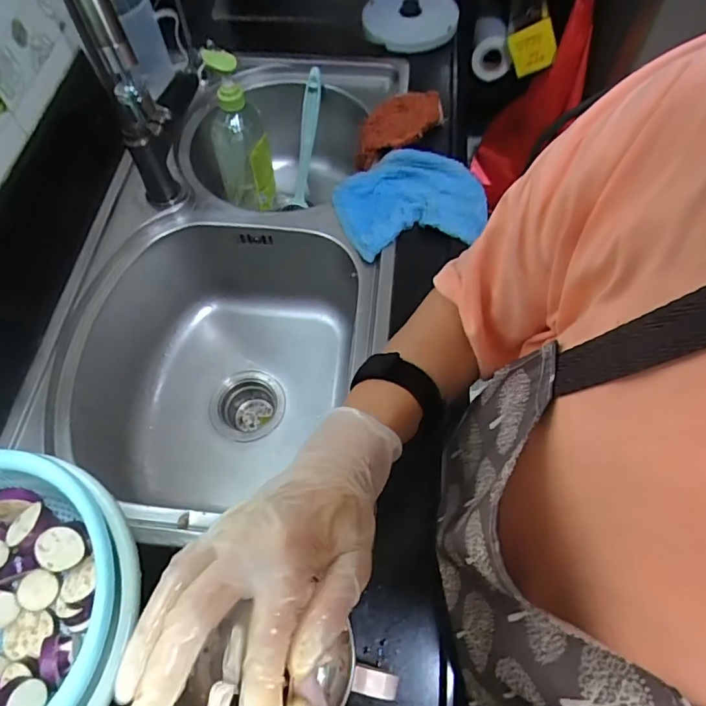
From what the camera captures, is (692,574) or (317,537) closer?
(692,574)

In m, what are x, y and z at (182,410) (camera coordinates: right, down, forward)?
(-0.253, 0.086, 0.772)

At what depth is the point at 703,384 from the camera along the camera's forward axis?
202mm

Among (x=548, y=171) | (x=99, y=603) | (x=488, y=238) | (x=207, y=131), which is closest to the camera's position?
(x=548, y=171)

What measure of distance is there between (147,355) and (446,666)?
22.51 inches

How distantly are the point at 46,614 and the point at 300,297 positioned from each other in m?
0.495

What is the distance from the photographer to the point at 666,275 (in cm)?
22.1

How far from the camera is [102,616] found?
0.393 m

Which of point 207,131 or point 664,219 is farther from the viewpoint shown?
point 207,131

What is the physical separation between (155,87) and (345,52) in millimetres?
305

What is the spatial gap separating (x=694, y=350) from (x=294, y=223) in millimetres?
562

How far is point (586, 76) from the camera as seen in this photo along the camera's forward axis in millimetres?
1109

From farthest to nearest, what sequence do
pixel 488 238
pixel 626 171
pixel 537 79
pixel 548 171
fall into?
pixel 537 79
pixel 488 238
pixel 548 171
pixel 626 171

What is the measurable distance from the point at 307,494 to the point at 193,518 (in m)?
0.301

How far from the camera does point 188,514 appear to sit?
20.60 inches

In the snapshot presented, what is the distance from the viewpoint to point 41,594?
17.63 inches

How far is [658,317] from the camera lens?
22.1 cm

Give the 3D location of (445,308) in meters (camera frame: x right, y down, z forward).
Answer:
(0.067, -0.032, 0.380)

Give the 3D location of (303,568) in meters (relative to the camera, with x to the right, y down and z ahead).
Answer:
(-0.023, 0.098, 0.237)

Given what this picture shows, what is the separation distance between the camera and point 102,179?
31.57 inches

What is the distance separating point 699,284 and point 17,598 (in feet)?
1.781

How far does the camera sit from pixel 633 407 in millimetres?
223

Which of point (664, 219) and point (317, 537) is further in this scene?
point (317, 537)
